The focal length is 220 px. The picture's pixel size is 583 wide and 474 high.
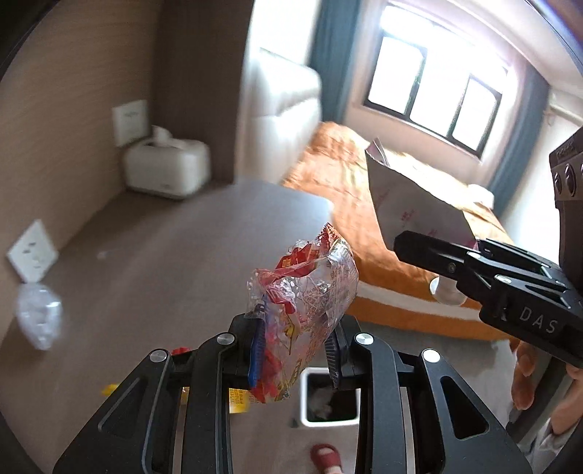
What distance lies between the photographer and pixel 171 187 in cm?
36.2

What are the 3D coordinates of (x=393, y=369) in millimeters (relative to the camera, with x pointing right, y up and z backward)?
(34, -41, -60)

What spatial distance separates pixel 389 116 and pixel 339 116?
555 millimetres

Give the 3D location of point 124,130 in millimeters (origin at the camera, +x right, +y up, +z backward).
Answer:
(-335, 229, -311)

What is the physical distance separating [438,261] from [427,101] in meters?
2.695

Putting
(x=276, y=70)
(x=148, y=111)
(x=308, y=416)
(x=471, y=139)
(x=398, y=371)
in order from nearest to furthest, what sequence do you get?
(x=398, y=371)
(x=148, y=111)
(x=308, y=416)
(x=276, y=70)
(x=471, y=139)

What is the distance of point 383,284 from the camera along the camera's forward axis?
2.602ft

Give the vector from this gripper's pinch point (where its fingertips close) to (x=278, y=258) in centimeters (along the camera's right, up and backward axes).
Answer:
(-1.9, 1.5, -19.3)

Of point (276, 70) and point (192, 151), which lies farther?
point (276, 70)

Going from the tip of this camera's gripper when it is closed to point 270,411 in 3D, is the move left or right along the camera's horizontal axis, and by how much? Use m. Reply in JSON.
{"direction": "left", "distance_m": 0.020}

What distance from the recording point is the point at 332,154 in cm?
141.7

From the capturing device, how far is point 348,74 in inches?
66.44

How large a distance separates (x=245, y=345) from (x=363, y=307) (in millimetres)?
929

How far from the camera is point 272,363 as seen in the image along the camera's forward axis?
0.081m

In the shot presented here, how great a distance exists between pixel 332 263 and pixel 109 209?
454 millimetres

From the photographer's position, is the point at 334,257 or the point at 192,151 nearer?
the point at 334,257

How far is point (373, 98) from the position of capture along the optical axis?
1.936m

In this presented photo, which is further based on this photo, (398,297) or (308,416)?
(398,297)

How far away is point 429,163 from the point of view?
6.874 feet

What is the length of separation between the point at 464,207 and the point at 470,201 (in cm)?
28.5

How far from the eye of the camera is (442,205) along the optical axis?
0.365ft

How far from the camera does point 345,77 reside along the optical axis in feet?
5.610

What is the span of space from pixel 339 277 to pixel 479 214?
1.990 meters

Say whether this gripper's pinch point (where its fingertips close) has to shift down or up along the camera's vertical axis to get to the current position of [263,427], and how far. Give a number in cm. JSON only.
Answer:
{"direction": "down", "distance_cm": 13.9}

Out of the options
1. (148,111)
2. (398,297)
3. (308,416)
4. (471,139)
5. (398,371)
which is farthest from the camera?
(471,139)

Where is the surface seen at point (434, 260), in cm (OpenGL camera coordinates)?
(7.7, -0.9, -10.3)

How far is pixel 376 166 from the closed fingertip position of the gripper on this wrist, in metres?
0.103
